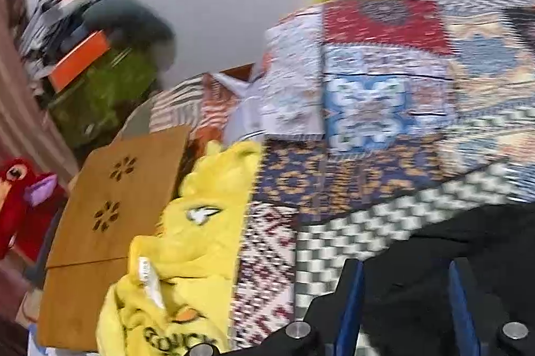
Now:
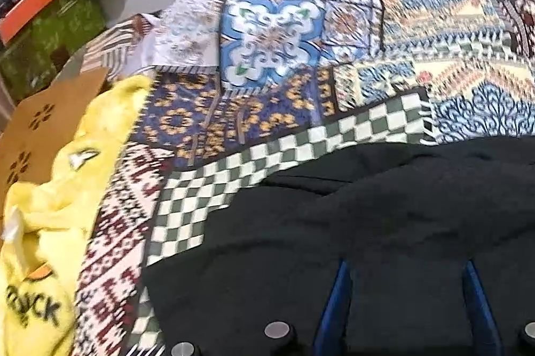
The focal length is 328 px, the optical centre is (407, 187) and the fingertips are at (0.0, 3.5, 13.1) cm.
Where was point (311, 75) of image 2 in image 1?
[418, 148]
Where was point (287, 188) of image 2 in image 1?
[438, 238]
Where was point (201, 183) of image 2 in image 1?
[332, 235]
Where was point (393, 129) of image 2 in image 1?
[488, 190]
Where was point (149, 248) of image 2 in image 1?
[296, 289]
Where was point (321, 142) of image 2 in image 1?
[431, 200]
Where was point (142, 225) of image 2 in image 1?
[286, 271]
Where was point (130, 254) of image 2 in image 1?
[280, 295]
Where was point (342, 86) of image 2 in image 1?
[444, 157]
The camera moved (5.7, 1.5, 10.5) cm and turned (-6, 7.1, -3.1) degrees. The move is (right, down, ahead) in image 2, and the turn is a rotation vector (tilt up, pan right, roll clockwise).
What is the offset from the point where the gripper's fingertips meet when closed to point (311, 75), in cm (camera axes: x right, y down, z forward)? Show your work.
Same point in image 1: (418, 148)
Lens distortion: too large to triangulate
Depth by eye ≈ 28.7 cm
Right of the camera ≈ -9.0 cm
Down from the camera ≈ -10.5 cm
From the fingertips = (right, down, depth) - fingertips = (-9.0, -10.5, 28.7) - (0.0, 3.5, 13.1) = (-9.0, -14.0, 15.6) cm
If I closed now, would that point be between the fingertips? no
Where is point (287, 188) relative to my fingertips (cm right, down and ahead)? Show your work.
Same point in image 1: (438, 238)
Lens distortion: small
Corrected for the turn = (438, 238) rotated by (6, -7.1, 3.1) degrees = (395, 204)
Parallax in x = 395 - 287 = 108 px
Pixels from centre = 395 - 407 = -12 px
Depth = (focal length × move right - pixels from centre × move ahead) / parallax = (328 × 5.7 - (-12) × 10.5) / 108 = (1869.6 - (-126)) / 108 = 1995.6 / 108 = 18.5 cm
Right of the camera ≈ -7.1 cm
Down from the camera ≈ 0.0 cm
From the fingertips = (right, down, depth) - fingertips = (-7.1, 0.0, 18.5) - (0.0, 3.5, 13.1) = (-7.1, -3.5, 5.4) cm
If I closed now, would that point be between the fingertips? no
